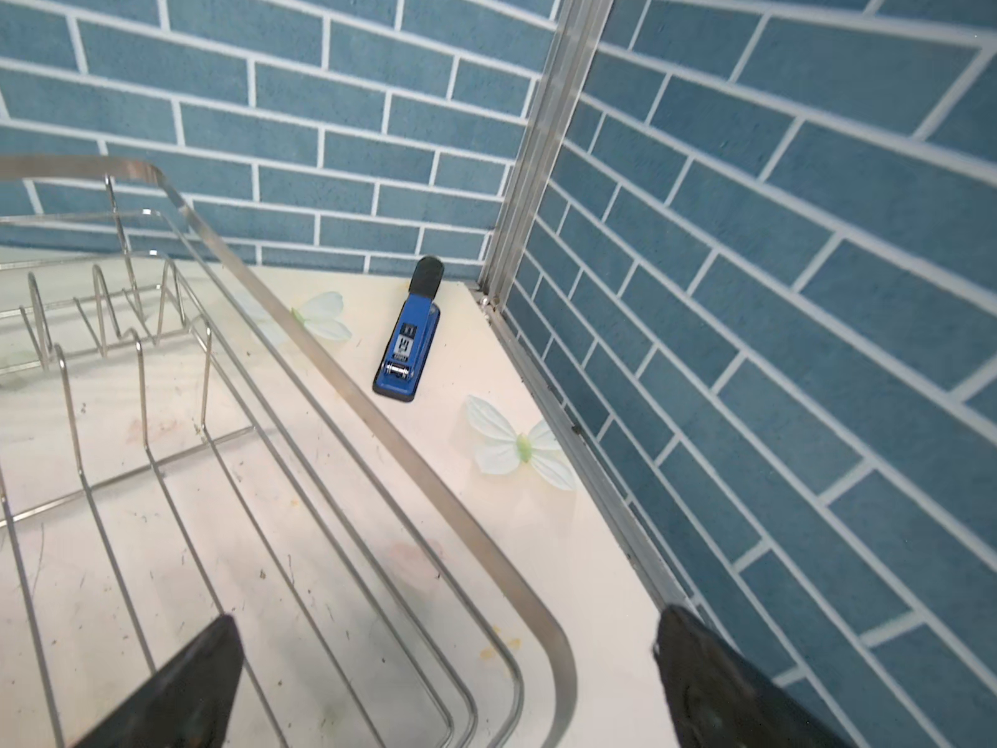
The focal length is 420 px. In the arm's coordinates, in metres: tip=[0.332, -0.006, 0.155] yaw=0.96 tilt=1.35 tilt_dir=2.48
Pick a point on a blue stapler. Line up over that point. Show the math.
Blue stapler: pixel (409, 343)
Spot straight below the gripper: below the image
Gap right in the image ≈ -0.002 m
Gap up in the image ≈ 0.256 m
Image right, in the arm's axes = (cos(yaw), sin(yaw)) = (cos(0.96), sin(0.96)) = (0.574, 0.819)
Image up, in the arm's axes = (-sin(yaw), cos(yaw)) = (-0.819, 0.574)
Move = gap right × image right + gap up × image up = -0.002 × (0.574, 0.819) + 0.256 × (-0.819, 0.574) = (-0.211, 0.145) m
Goal = tip + move = (0.332, -0.006) + (-0.211, 0.145) = (0.121, 0.139) m
Distance to move = √((-0.211)² + 0.145²) = 0.256 m
Lined up to begin with (within 0.02 m)? 0.256 ≥ 0.02, so no
